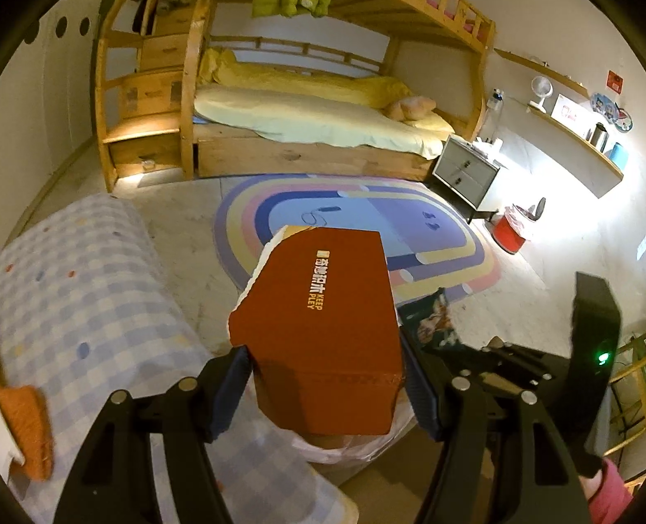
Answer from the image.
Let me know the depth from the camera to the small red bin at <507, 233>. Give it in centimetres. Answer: Around 130.4cm.
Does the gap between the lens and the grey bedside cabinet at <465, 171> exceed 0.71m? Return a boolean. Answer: True
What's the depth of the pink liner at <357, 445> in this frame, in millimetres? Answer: Around 247mm.
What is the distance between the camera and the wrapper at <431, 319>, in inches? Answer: Around 8.1in.
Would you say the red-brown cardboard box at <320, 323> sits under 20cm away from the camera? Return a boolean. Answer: True
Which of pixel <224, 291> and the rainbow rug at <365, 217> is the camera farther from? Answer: The rainbow rug at <365, 217>.
